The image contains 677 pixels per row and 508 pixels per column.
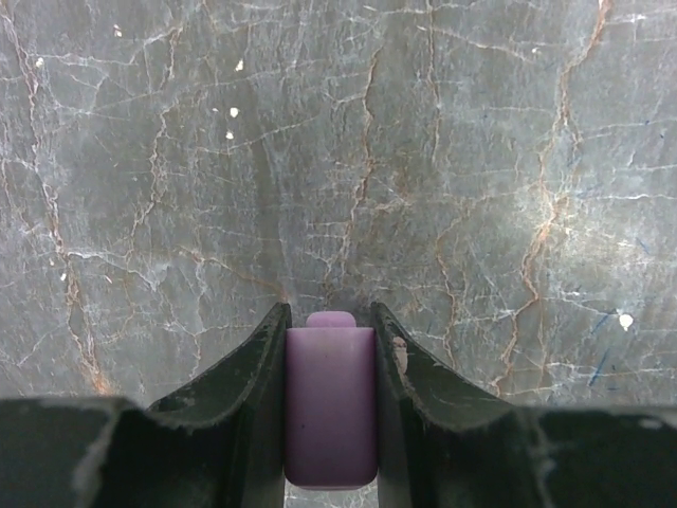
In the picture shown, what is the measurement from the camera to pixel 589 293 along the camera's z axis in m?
0.132

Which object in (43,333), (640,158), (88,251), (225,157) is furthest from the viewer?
(43,333)

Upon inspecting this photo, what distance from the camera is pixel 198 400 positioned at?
7.5 centimetres

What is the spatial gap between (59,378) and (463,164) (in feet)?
0.632

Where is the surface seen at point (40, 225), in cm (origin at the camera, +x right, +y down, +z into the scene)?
(-11.5, -1.1, 17.5)

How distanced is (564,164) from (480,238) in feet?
0.098

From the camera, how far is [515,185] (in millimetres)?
127

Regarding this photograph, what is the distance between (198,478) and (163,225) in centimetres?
12.2

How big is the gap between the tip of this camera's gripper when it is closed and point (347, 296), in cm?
0.8

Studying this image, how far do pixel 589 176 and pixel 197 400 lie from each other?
0.111m

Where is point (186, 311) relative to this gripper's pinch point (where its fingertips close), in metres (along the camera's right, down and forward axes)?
(-0.055, 0.003, 0.022)

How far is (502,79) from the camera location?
0.120 meters

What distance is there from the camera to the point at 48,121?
0.522ft

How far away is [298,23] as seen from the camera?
5.04 inches

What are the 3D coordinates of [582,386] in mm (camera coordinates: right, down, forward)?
(76, 41, 142)

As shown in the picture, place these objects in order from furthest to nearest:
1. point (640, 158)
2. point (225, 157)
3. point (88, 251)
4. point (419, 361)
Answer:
1. point (88, 251)
2. point (225, 157)
3. point (640, 158)
4. point (419, 361)

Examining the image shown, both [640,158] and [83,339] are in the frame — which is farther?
[83,339]

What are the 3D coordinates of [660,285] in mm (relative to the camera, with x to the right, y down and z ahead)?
(90, 9, 126)

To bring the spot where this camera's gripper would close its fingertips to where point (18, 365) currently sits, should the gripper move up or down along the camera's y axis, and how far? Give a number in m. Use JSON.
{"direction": "down", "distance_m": 0.032}

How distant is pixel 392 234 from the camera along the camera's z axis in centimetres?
14.1

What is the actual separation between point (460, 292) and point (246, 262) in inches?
2.82

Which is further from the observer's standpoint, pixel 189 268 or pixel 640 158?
pixel 189 268

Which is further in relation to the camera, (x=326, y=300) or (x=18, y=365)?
(x=18, y=365)

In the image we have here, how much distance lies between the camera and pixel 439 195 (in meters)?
0.134

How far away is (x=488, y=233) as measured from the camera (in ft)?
0.438

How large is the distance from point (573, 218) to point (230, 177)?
10.4 cm

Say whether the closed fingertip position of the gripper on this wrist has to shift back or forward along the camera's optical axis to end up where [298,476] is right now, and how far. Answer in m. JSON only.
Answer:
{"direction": "back", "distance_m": 0.041}
